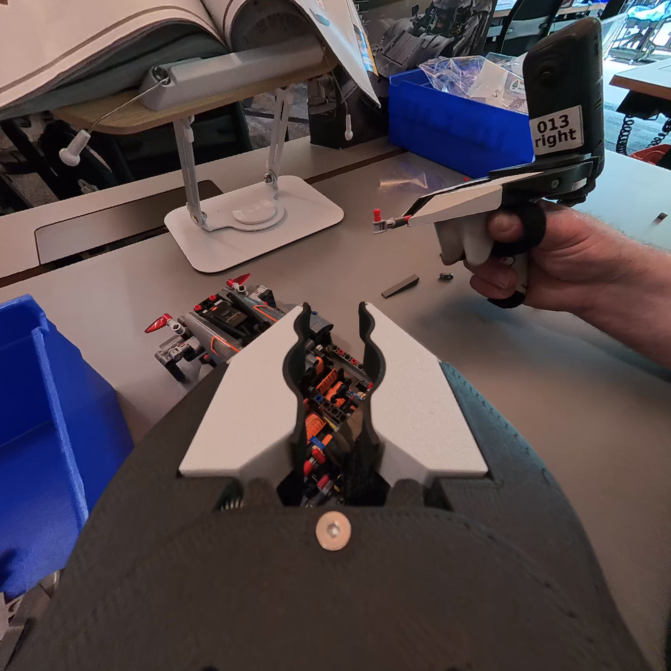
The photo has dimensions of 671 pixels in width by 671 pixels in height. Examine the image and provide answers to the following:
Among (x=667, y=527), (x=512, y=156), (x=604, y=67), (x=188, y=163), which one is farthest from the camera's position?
(x=604, y=67)

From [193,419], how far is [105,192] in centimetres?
56.9

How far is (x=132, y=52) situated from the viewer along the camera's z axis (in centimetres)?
19.7

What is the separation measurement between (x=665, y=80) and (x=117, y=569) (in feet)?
6.720

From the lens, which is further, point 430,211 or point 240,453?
point 430,211

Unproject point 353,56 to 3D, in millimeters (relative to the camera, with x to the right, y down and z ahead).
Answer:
(22, -339, 341)

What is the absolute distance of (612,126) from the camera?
96.94 inches

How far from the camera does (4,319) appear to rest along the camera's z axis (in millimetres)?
179

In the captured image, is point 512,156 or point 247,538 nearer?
point 247,538

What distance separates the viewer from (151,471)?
0.062 m

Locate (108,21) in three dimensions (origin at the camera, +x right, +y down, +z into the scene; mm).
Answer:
(-139, -193, 173)

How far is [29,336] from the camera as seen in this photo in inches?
7.59

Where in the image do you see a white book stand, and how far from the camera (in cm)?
(254,217), 39.6 cm

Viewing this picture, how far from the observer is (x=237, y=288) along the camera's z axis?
0.846 ft

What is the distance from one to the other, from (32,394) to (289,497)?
211 millimetres

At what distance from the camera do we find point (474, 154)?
1.528 ft

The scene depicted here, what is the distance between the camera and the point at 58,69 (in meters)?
0.166

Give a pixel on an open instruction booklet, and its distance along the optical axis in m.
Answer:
(145, 36), 0.195 m

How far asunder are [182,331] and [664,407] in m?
0.418
